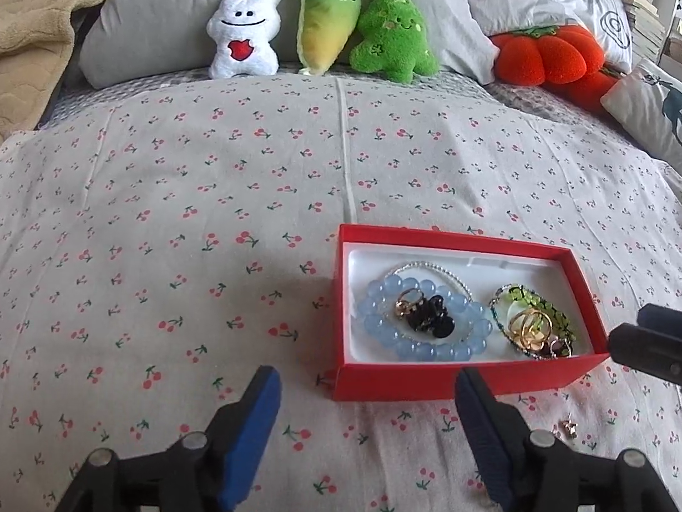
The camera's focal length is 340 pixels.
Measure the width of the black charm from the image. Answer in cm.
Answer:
Somewhere near 2.2 cm.
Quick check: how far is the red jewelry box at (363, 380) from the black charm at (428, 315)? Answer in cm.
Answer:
It's about 5.0 cm.
